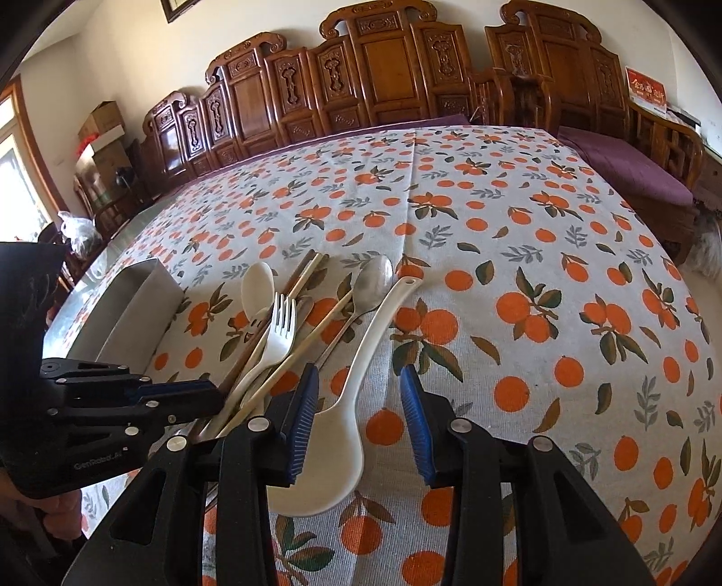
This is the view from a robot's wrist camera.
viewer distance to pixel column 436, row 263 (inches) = 8.5
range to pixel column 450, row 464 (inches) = 2.5
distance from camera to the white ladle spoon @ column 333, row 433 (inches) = 5.3
